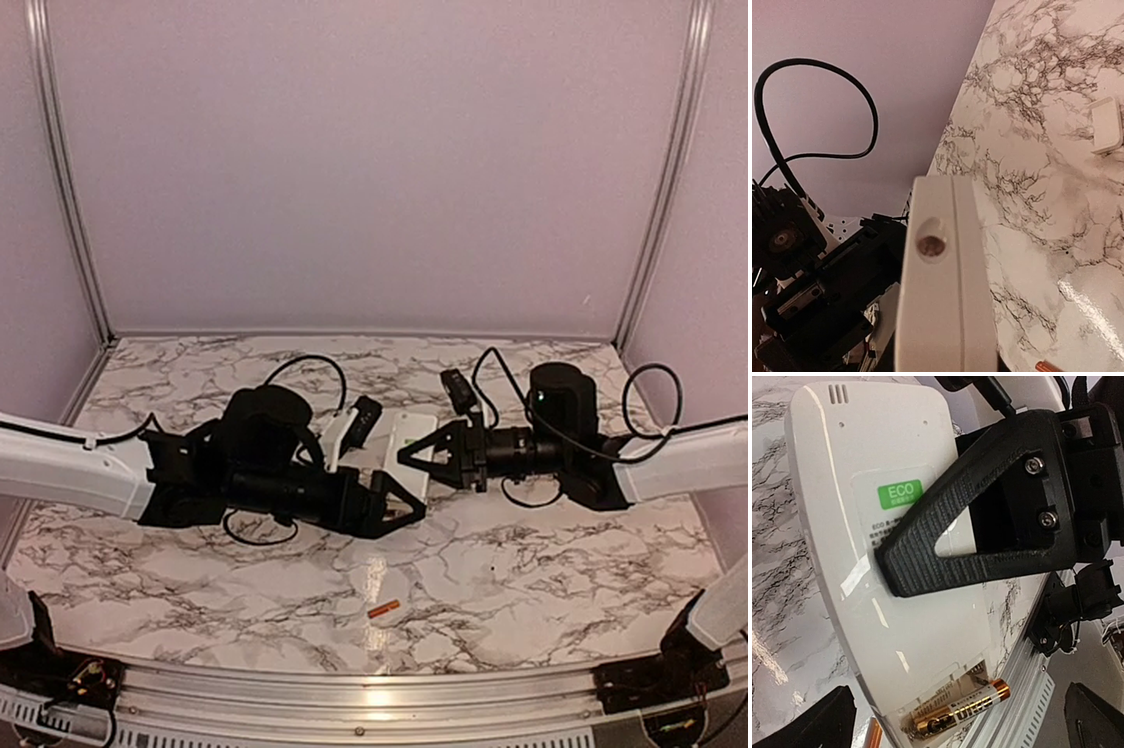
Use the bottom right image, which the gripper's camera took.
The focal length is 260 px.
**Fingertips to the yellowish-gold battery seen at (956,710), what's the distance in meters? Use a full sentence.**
The separation between the fingertips and the yellowish-gold battery seen at (956,710) measures 0.004 meters.

